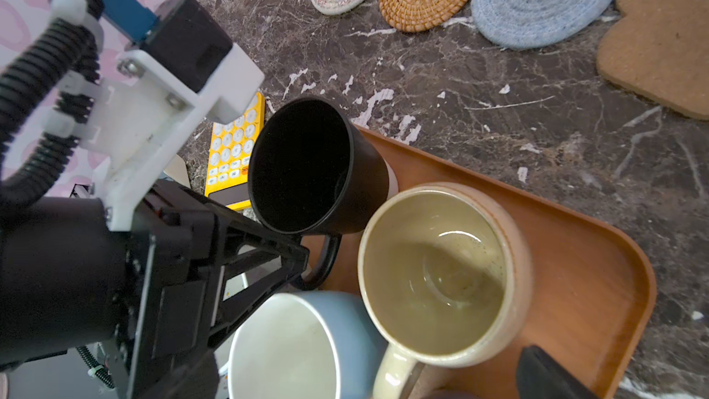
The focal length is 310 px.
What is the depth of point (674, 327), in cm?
18.3
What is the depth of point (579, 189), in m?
0.218
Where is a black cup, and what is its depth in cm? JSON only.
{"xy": [304, 164], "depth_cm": 26.0}
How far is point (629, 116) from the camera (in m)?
0.213
